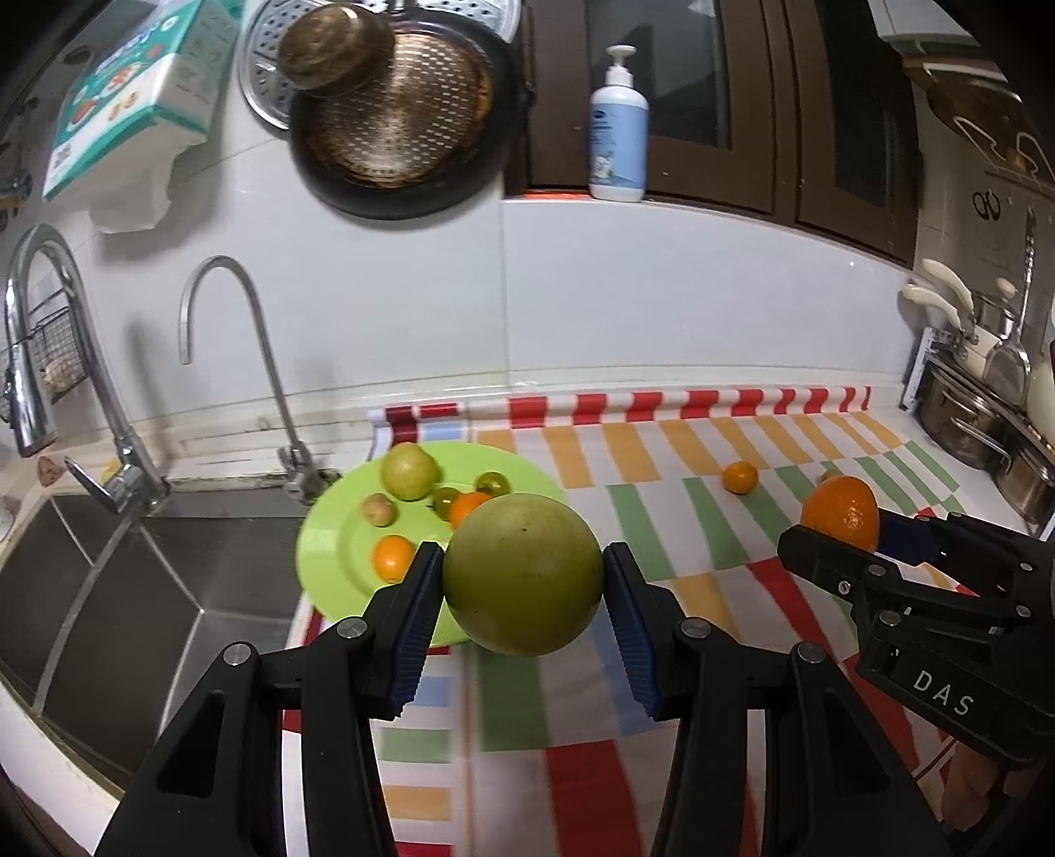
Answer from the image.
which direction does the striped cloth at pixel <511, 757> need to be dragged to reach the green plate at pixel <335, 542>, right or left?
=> Left
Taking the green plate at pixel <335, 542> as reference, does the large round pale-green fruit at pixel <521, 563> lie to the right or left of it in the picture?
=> Right
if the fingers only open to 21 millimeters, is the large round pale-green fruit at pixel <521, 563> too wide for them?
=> Yes
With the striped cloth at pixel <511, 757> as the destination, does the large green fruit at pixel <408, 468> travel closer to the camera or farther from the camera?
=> Closer
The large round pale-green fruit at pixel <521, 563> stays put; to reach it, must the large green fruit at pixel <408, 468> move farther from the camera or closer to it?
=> Closer
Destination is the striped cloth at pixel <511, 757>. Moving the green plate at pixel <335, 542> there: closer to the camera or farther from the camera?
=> Closer
